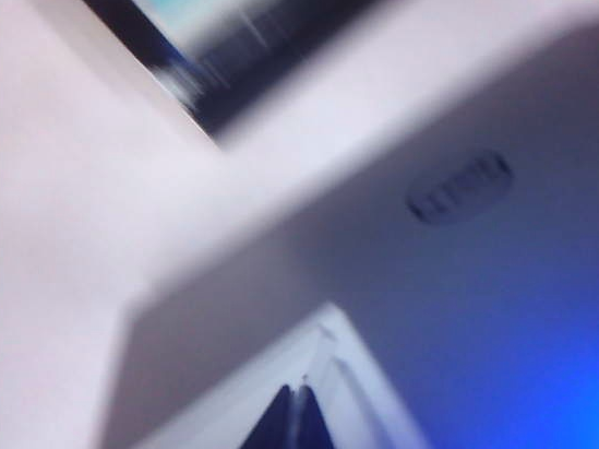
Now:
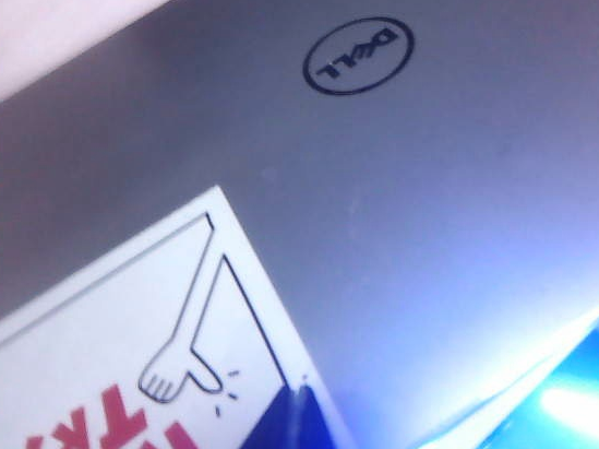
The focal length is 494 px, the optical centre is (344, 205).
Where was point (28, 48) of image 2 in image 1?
[186, 235]
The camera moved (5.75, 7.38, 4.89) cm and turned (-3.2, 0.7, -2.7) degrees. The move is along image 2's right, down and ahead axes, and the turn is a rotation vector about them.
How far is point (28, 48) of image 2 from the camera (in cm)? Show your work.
In image 1: (186, 235)
Lens distortion: small
With the camera's turn undone = (186, 235) rotated by (3.2, -0.7, 2.7) degrees = (179, 200)
Parallax in y = 200 − 48 = 152 px
Pixels from centre = 200 − 205 = -5 px
Depth = (focal length × move down − pixels from centre × move ahead) ÷ parallax = (494 × 7.38 − (-5) × 4.89) ÷ 152 = (3645.72 − (-24.45)) ÷ 152 = 3670.17 ÷ 152 = 24.1 cm
